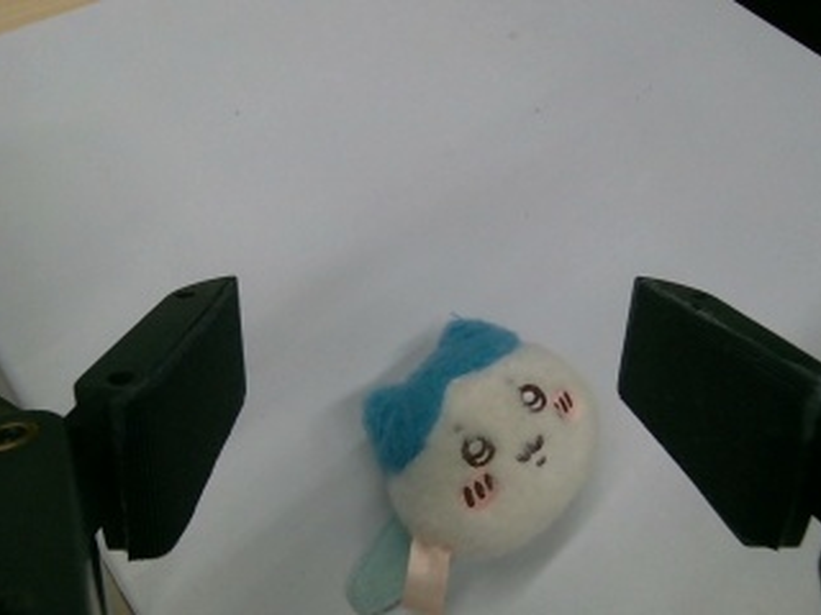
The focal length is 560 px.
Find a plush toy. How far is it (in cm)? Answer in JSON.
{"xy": [478, 429], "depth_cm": 13.9}
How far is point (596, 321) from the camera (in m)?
0.20
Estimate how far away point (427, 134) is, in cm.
23.3
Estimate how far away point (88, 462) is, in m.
0.07
